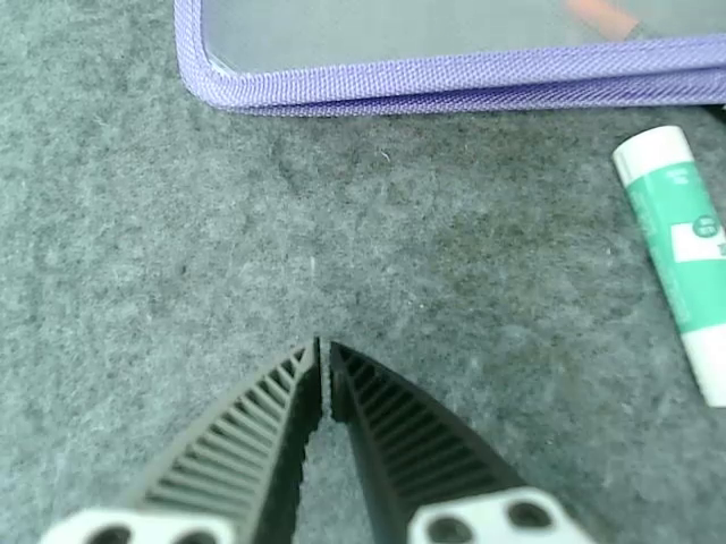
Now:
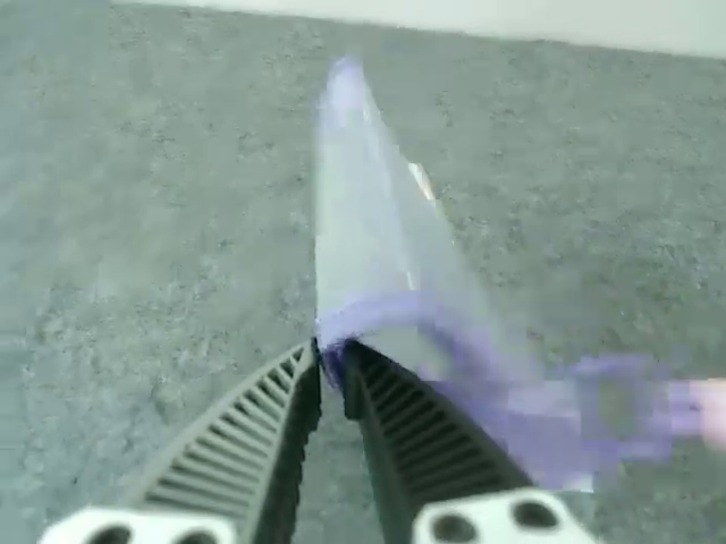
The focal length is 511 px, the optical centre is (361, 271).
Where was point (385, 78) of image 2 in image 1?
out of view
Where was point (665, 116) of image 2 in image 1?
out of view
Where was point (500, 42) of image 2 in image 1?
out of view
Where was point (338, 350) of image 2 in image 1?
moved
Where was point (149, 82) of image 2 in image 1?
out of view
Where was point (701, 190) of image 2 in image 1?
out of view
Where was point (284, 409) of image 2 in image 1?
on the gripper
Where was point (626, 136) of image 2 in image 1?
out of view
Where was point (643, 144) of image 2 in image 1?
out of view
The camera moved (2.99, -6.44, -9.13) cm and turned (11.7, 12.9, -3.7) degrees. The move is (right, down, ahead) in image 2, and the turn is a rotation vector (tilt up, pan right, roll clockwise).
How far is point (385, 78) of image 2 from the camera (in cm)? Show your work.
In image 1: out of view, so can't triangulate
Depth ≈ 39.4 cm
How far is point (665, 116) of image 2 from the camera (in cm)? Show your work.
In image 1: out of view, so can't triangulate
Depth ≈ 43.8 cm
